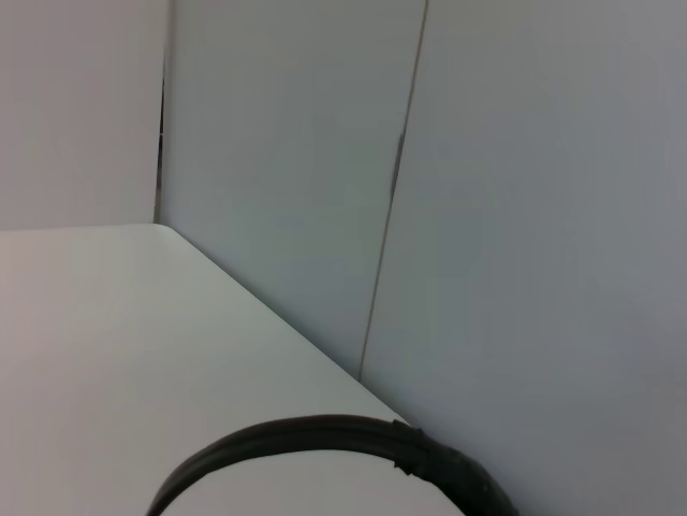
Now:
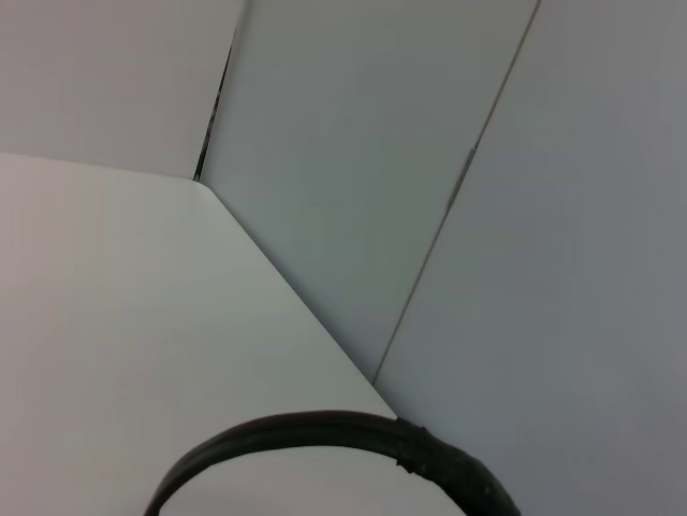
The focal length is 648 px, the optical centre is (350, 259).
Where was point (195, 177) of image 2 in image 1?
[155, 219]
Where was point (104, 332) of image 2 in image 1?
[84, 383]
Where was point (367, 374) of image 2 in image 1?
[352, 372]
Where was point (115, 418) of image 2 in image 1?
[106, 461]
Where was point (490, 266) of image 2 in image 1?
[440, 242]
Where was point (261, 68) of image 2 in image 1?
[194, 100]
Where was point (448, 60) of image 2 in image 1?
[362, 56]
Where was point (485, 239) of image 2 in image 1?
[431, 217]
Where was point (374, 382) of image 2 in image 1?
[361, 379]
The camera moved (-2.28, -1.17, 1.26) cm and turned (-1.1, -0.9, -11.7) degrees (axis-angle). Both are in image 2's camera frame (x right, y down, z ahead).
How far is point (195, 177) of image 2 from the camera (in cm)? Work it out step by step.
Match in image 1: (155, 219)
Lens distortion: small
Without the rotation = (155, 219) rotated by (1.1, 0.9, 11.7) degrees = (179, 169)
Shift in x = 179 - 195 = -16 px
Pixels from centre = 179 - 350 = -171 px
Depth = (focal length × move right - pixels from centre × move ahead) / shift = (648 × (-2.28) - (-171) × 1.26) / (-16) = (-1477.44 - (-215.46)) / (-16) = -1261.98 / (-16) = 78.9 cm
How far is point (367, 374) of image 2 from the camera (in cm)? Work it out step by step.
Match in image 1: (352, 372)
Lens distortion: small
Without the rotation = (352, 372) rotated by (1.1, 0.9, 11.7) degrees = (340, 358)
Shift in x = 340 - 367 = -27 px
Pixels from centre = 340 - 350 = -10 px
Depth = (focal length × move right - pixels from centre × move ahead) / shift = (648 × (-2.28) - (-10) × 1.26) / (-27) = (-1477.44 - (-12.6)) / (-27) = -1464.84 / (-27) = 54.3 cm
